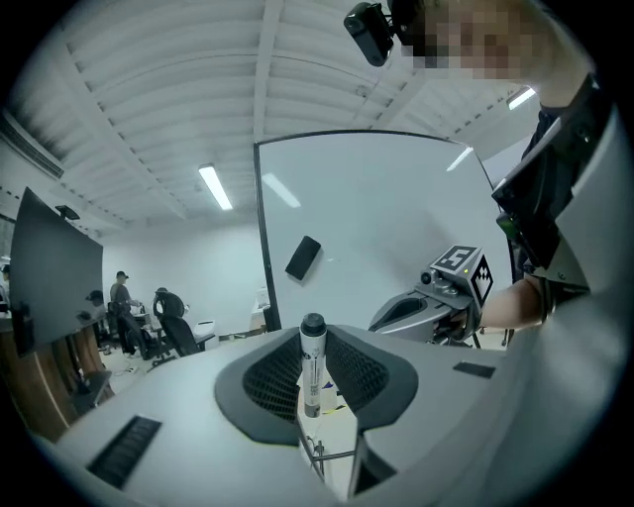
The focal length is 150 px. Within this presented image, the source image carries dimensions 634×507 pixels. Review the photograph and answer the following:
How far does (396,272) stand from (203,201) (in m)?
3.555

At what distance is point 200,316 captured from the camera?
8.107 feet

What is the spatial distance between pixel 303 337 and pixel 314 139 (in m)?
0.601

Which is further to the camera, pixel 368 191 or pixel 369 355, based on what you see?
pixel 368 191

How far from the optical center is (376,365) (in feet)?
0.198

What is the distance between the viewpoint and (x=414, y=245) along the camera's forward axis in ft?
1.403

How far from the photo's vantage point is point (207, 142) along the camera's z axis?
139.4 cm

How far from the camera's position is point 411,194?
17.79 inches

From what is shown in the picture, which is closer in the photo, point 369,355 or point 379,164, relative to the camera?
point 369,355

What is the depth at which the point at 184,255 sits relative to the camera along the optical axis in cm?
256.9

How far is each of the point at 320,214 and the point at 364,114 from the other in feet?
6.533

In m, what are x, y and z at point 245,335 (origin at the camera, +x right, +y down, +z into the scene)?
(-1.421, 1.769, 2.673)

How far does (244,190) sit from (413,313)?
3213 mm

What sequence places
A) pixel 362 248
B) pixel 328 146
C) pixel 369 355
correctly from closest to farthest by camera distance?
pixel 369 355 < pixel 362 248 < pixel 328 146

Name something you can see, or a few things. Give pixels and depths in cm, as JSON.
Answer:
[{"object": "black cap", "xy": [313, 324], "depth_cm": 9.8}]

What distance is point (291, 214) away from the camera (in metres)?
0.429

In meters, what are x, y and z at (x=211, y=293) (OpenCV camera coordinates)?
(-2.094, 0.899, 2.635)

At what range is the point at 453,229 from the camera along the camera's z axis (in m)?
0.439
